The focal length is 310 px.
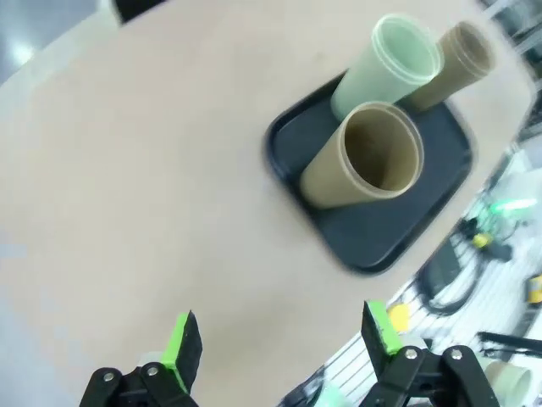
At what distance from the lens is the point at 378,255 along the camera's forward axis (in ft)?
1.389

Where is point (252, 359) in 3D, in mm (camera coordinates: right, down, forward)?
(-21, 204, 373)

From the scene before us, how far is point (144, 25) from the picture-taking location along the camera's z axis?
0.402 metres

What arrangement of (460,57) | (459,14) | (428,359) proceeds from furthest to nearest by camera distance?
(459,14), (460,57), (428,359)

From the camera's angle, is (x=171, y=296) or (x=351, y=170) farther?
(x=171, y=296)

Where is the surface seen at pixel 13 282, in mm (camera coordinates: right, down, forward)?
(-363, 110, 320)

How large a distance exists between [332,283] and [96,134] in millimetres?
386

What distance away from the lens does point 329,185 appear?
12.50 inches

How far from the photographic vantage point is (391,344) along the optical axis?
10.3cm

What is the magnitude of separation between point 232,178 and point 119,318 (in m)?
0.237

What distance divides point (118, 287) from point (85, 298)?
0.051 m

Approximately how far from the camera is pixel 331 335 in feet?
1.304

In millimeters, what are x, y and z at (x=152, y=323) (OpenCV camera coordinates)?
(-148, 151, 356)

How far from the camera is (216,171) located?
1.300 feet

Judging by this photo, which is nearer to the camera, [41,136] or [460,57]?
[460,57]

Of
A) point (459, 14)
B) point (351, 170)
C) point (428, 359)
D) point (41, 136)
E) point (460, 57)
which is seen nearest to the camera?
point (428, 359)

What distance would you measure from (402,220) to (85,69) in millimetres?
537

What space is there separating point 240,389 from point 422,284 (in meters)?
0.430

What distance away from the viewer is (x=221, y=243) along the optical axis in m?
0.386

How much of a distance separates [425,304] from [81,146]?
2.314 feet

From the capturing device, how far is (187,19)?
1.359ft

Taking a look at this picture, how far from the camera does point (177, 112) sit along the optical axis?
15.58 inches
